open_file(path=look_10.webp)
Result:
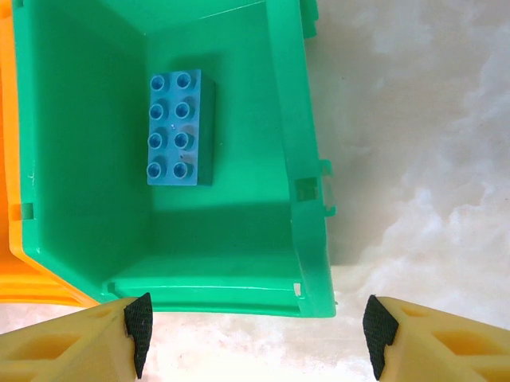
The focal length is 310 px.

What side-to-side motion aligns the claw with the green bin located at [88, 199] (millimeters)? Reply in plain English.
It comes to 80 mm left.

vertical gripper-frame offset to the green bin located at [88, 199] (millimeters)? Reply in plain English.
Should be 5 mm up.

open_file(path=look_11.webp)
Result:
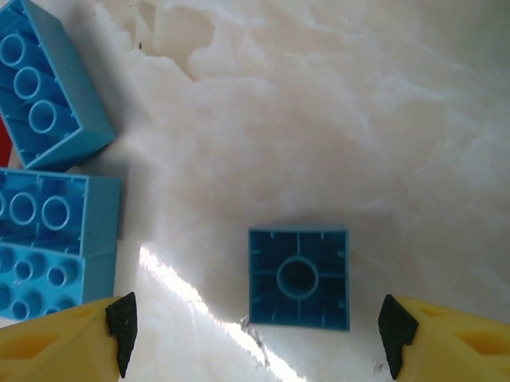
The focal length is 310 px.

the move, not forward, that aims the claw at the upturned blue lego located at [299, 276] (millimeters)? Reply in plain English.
14 mm right and 1 mm up to line up with the upturned blue lego located at [299, 276].

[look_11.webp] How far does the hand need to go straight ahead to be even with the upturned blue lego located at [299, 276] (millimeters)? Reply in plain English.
15 mm or so.

